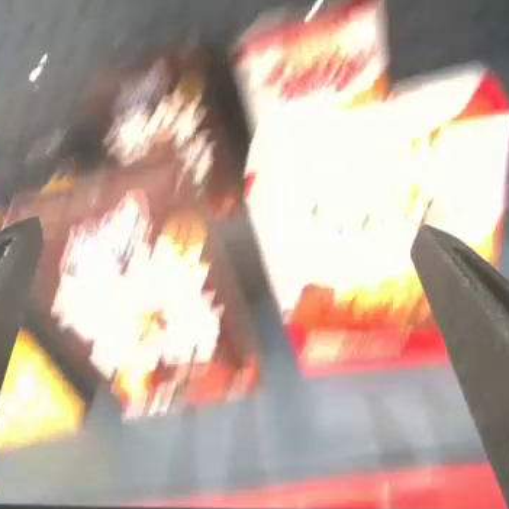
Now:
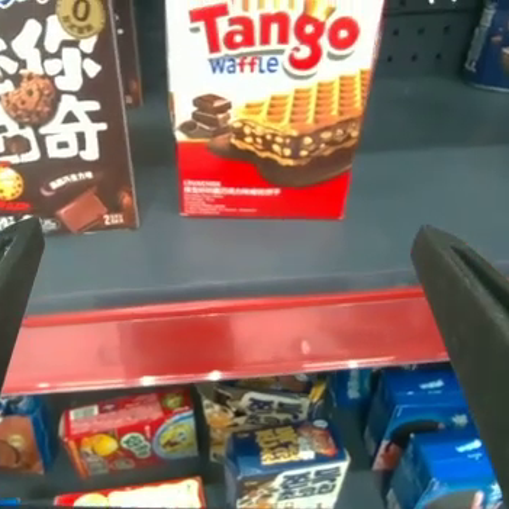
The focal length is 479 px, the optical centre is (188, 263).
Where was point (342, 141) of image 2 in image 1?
hidden
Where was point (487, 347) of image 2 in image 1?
on the gripper
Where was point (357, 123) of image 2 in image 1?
hidden
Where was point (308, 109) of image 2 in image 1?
hidden
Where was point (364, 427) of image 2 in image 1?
out of view
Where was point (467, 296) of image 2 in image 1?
on the gripper
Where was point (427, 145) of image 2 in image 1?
out of view
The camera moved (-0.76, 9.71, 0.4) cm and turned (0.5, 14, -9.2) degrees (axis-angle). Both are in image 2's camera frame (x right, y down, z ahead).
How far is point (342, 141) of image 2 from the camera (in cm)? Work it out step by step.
Match in image 1: hidden, so can't triangulate
Depth ≈ 25.2 cm
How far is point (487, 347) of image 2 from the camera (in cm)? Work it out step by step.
Match in image 1: it moves with the camera, so can't triangulate
Depth ≈ 9.1 cm
